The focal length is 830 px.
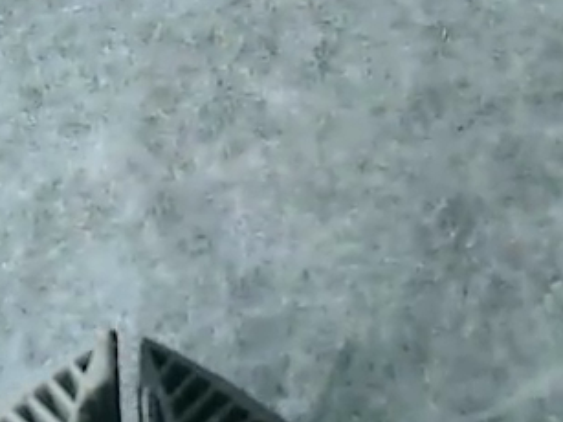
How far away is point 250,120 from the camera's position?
202 millimetres

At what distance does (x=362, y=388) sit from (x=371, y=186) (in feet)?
0.157

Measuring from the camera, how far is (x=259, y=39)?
212 mm

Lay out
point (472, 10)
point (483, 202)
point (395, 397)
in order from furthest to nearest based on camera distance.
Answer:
point (472, 10), point (483, 202), point (395, 397)

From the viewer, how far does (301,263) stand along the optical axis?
18.6 cm

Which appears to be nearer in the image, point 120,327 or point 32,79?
point 120,327

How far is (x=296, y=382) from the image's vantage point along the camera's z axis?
17.4cm

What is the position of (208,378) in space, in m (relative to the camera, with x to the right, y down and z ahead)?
(-0.010, 0.024, 0.116)

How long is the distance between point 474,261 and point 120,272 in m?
0.079

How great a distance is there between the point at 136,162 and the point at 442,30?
0.083m

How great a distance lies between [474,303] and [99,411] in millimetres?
99

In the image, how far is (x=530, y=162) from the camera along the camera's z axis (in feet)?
0.655

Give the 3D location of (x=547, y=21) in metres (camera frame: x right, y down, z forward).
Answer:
(0.066, -0.047, 0.217)

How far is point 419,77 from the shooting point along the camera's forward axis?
208 millimetres

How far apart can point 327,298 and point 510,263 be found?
0.041 meters

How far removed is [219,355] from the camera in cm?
17.6

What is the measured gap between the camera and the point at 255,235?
7.42 inches

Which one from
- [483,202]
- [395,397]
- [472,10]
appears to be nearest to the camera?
[395,397]

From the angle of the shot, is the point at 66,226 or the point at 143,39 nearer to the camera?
the point at 66,226

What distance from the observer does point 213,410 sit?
0.112 m

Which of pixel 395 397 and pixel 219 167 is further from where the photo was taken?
pixel 219 167

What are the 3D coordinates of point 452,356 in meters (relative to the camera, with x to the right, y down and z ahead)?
(0.036, 0.031, 0.179)

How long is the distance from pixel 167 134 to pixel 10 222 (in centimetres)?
4.3
